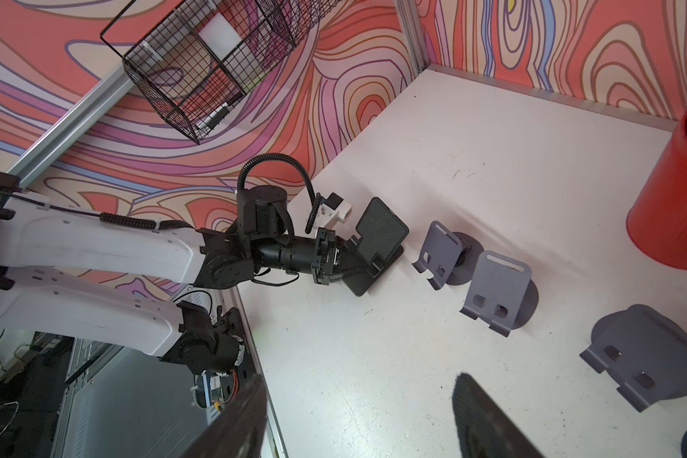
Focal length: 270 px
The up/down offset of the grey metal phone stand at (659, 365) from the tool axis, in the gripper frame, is 5 inches down.
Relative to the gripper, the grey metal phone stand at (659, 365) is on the right.
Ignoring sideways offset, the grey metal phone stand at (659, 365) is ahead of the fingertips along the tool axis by 4 inches.
